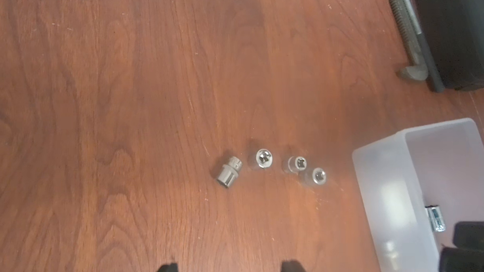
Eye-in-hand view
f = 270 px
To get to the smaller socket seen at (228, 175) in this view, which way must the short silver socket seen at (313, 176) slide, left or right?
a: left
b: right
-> a
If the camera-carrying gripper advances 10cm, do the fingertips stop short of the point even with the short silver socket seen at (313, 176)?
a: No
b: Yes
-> b
